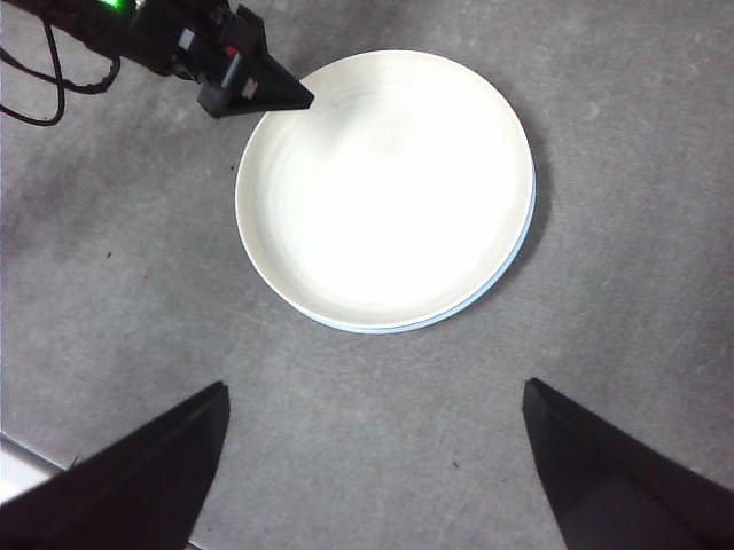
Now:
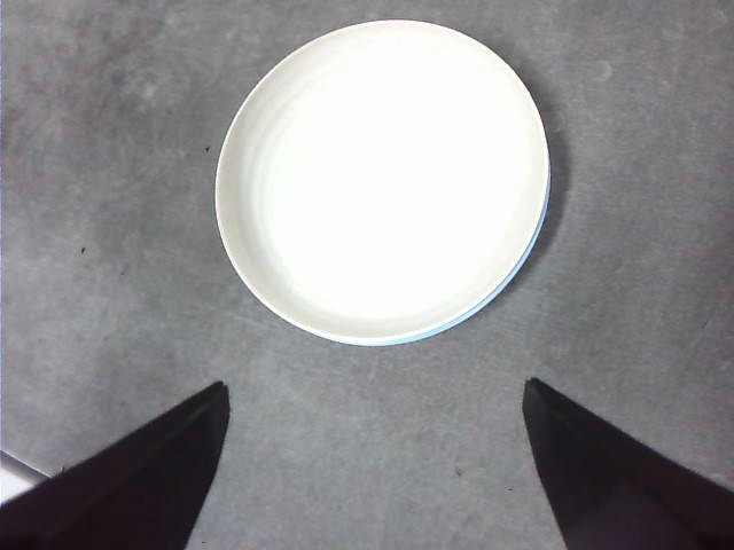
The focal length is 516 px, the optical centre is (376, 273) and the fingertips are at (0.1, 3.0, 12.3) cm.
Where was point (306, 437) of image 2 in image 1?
[313, 430]
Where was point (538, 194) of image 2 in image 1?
[522, 208]
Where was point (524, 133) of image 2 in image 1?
[512, 154]
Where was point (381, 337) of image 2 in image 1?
[390, 324]
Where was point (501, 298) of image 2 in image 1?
[497, 306]
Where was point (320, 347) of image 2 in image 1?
[329, 348]
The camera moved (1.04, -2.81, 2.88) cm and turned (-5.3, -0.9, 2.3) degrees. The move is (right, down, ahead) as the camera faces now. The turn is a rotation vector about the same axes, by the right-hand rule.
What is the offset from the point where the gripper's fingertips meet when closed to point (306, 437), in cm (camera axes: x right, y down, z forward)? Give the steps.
Match in image 1: (313, 430)
Lens distortion: small
Without the rotation = (313, 430) rotated by (5.3, 0.9, -2.3) degrees = (328, 381)
Parallax in y = 381 - 437 = -56 px
Pixels from centre = 381 - 273 = 108 px
Depth = (focal length * move down - pixels from centre * move ahead) / parallax = (516 * (-2.81) - 108 * 2.88) / (-56) = (-1449.96 - 311.04) / (-56) = -1761 / (-56) = 31.4 cm
Right of the camera = (x - centre x) * depth / focal length = (306 - 376) * 31.4 / 516 = -4.3 cm
Down from the camera = (y - centre y) * depth / focal length = (437 - 273) * 31.4 / 516 = 10.0 cm
Offset = (right, down, depth) - fingertips = (-4.3, 10.0, 31.4) - (0.1, 3.0, 12.3) = (-4.4, 7.0, 19.1) cm
Between the fingers? no
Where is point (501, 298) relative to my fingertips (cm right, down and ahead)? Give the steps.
Match in image 1: (497, 306)
Lens distortion: small
Without the rotation = (497, 306) rotated by (5.3, 0.9, -2.3) degrees = (506, 253)
Parallax in y = 253 - 298 = -45 px
Pixels from centre = 253 - 273 = -20 px
Depth = (focal length * move down - pixels from centre * move ahead) / parallax = (516 * (-2.81) - (-20) * 2.88) / (-45) = (-1449.96 - (-57.6)) / (-45) = -1392.36 / (-45) = 30.9 cm
Right of the camera = (x - centre x) * depth / focal length = (501 - 376) * 30.9 / 516 = 7.5 cm
Down from the camera = (y - centre y) * depth / focal length = (298 - 273) * 30.9 / 516 = 1.5 cm
Offset = (right, down, depth) - fingertips = (7.5, 1.5, 30.9) - (0.1, 3.0, 12.3) = (7.4, -1.5, 18.6) cm
Between the fingers? no
